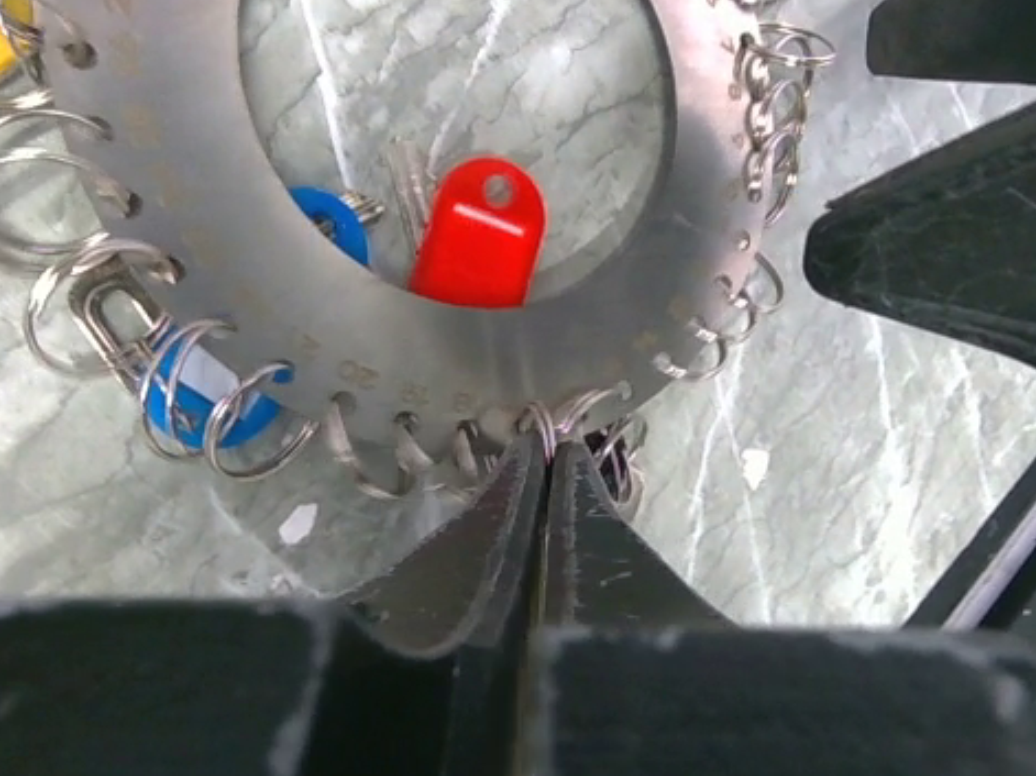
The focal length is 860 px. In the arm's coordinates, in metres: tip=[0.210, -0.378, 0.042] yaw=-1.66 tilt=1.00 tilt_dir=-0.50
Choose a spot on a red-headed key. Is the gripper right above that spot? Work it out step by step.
Red-headed key: pixel (476, 262)
Going straight down, the gripper lands at: (488, 445)
Error right in the picture: about -0.007 m
Error up in the picture: about 0.035 m
Picture right, in the arm's axes = (cos(yaw), sin(yaw)) = (cos(-1.66), sin(-1.66)) = (-0.089, -0.996)
Picture up, in the arm's axes = (-sin(yaw), cos(yaw)) = (0.996, -0.089)
Move = error right * picture right + error up * picture up = -0.007 * (-0.089, -0.996) + 0.035 * (0.996, -0.089) = (0.035, 0.004) m
New position = tip + move = (0.210, -0.378) + (0.035, 0.004) = (0.245, -0.374) m
Distance to move = sqrt(0.035^2 + 0.004^2) = 0.035 m
Lined up (within 0.02 m)? 0.035 >= 0.02, so no
